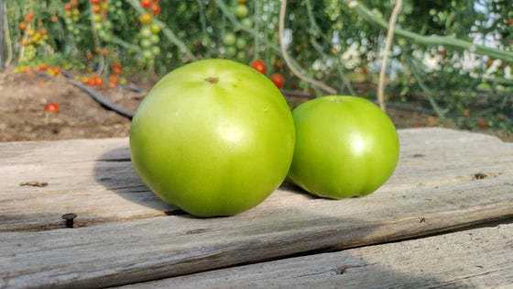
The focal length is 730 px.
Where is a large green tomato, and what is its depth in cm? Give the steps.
Location: (212, 138)
Endpoints: (130, 150), (293, 126)
Span in the image = √((293 - 130)² + (150 - 126)²) = 165 px
Actual span ≈ 9.3 cm
Depth = focal length · actual span / span in the image = 730 · 9.3 / 165 = 41.1 cm
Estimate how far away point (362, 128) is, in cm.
44.9
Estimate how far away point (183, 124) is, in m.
0.406
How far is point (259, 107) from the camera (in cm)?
41.3
